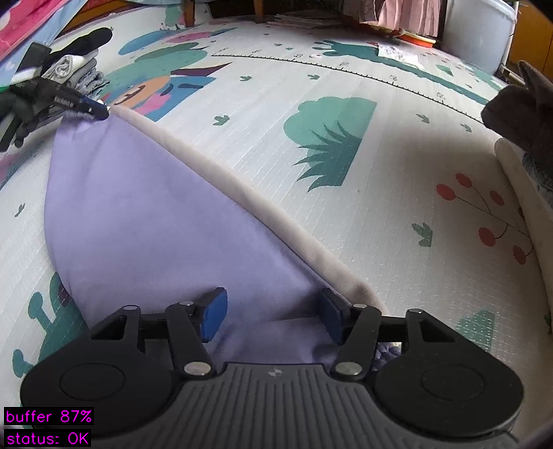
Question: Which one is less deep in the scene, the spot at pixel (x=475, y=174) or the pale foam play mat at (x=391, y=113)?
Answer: The spot at pixel (x=475, y=174).

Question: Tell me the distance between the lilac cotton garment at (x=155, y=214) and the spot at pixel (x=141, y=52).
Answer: 0.823 meters.

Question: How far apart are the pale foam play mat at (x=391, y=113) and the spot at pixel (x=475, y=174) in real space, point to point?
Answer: 0.141 meters.

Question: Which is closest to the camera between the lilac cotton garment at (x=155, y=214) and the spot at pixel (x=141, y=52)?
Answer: The lilac cotton garment at (x=155, y=214).

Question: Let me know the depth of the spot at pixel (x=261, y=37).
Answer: 0.559 meters.

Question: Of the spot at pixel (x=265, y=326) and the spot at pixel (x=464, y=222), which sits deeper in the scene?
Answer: The spot at pixel (x=464, y=222).

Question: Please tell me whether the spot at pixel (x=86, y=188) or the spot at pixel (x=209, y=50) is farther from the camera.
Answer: The spot at pixel (x=209, y=50).

